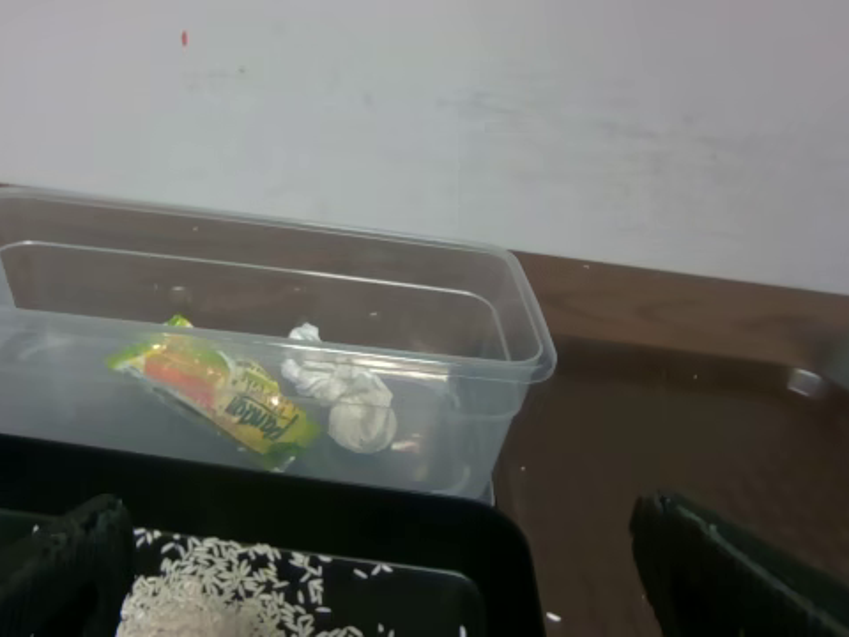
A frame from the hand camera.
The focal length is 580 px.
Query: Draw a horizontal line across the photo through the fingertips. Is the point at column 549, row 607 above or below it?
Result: below
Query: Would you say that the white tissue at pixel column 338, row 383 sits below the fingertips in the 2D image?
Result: no
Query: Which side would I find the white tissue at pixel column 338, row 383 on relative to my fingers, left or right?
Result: left
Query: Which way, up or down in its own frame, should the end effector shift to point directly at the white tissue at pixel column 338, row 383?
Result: down
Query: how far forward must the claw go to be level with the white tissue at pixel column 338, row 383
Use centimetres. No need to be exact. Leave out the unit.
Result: 15
